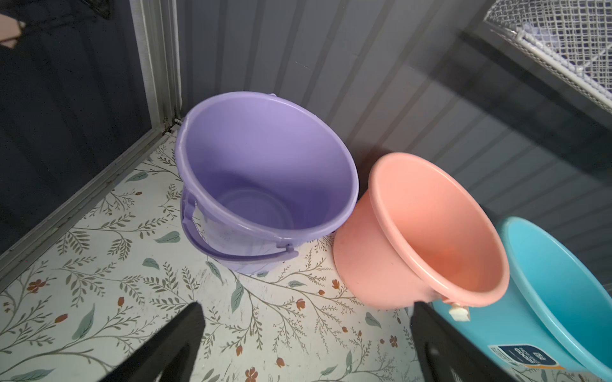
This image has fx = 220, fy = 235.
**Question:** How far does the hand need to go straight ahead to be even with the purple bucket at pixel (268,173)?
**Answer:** 11.6 in.

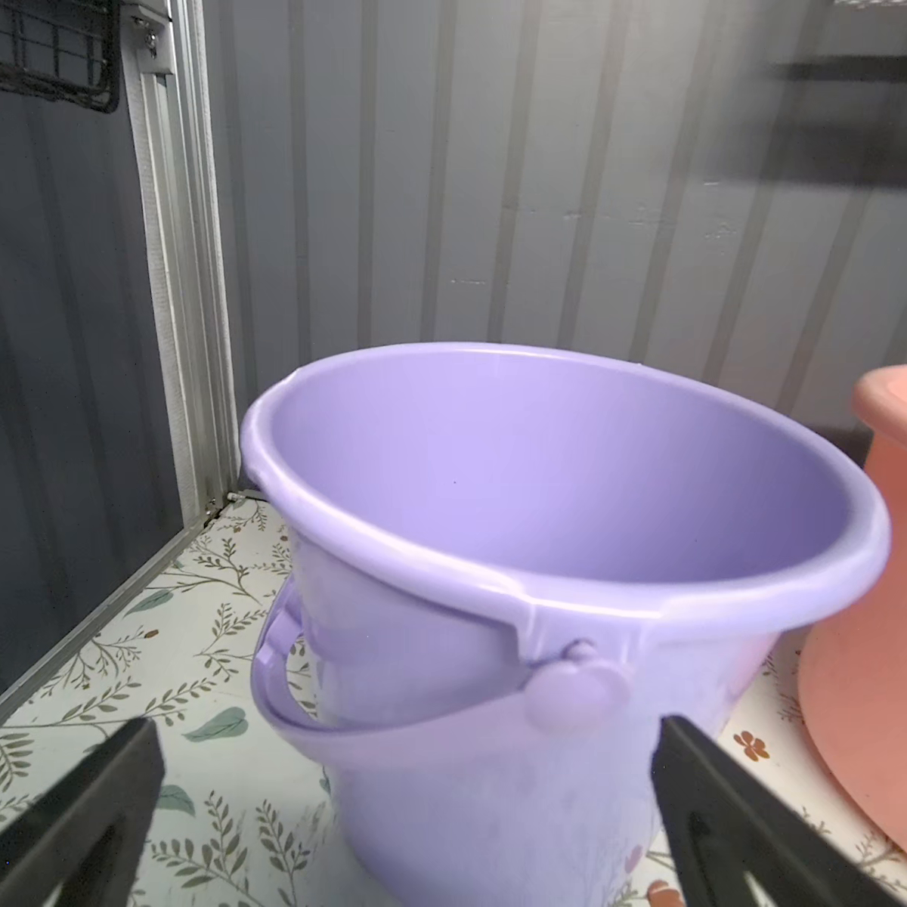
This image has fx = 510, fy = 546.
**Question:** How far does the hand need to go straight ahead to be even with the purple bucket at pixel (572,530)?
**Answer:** 6.9 in.

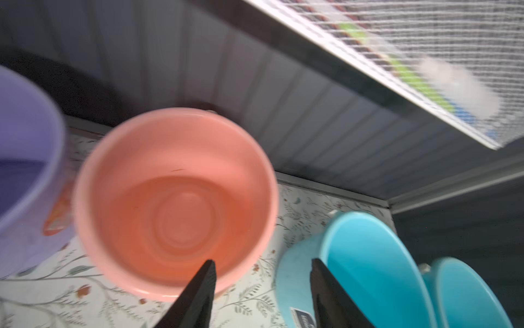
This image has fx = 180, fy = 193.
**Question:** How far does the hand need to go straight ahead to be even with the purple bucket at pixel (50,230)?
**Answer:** 3.9 in.

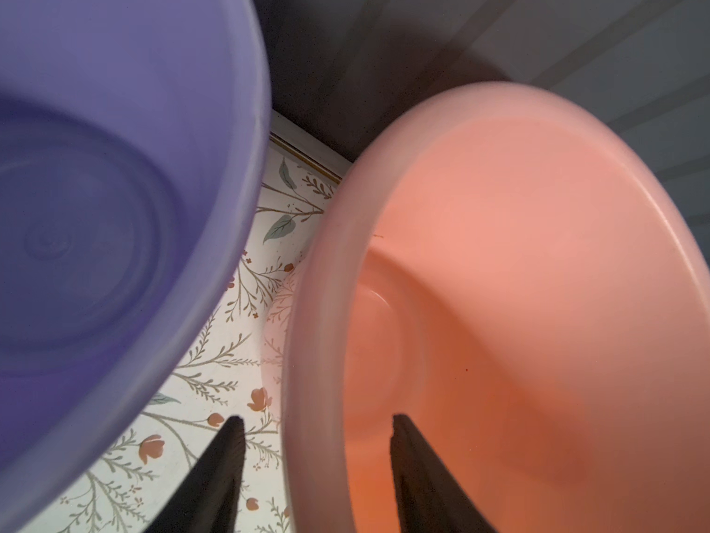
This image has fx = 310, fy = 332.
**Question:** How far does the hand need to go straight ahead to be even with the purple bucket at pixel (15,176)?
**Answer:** 5.6 in.

